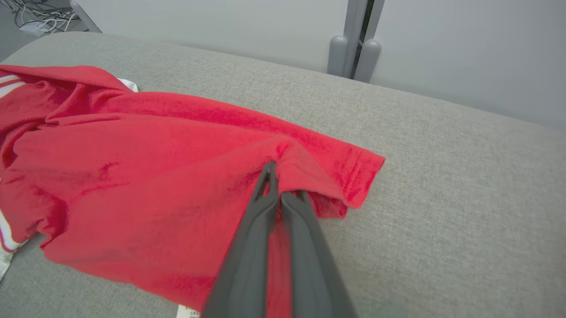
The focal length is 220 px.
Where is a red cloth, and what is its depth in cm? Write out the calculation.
Pixel: (130, 169)
Endpoints: (134, 284), (197, 97)
Size in the image = √((197 - 134)² + (284 - 97)²) = 197 px
Actual size ≈ 15.7 cm
Depth = focal length × actual size / size in the image = 220 × 15.7 / 197 = 17.5 cm
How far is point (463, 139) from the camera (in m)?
0.197
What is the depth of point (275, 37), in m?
0.526
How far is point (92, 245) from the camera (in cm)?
14.9
